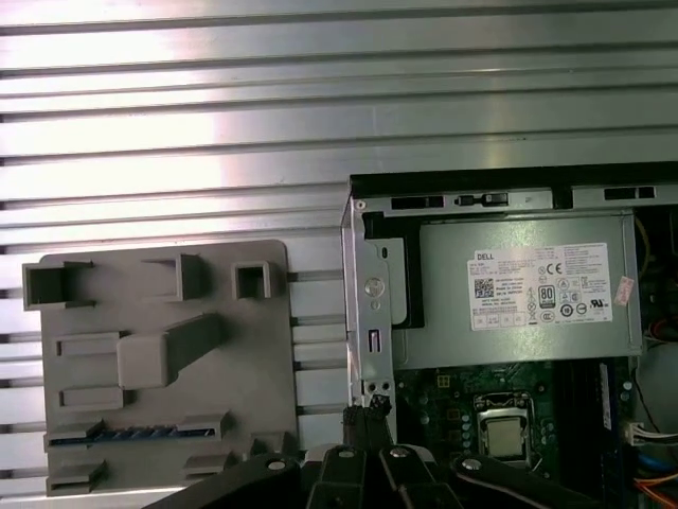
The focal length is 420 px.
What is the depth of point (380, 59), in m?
0.385
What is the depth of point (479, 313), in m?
0.222
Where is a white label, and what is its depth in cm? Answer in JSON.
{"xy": [521, 286], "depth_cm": 22.3}
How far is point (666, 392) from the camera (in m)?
0.372
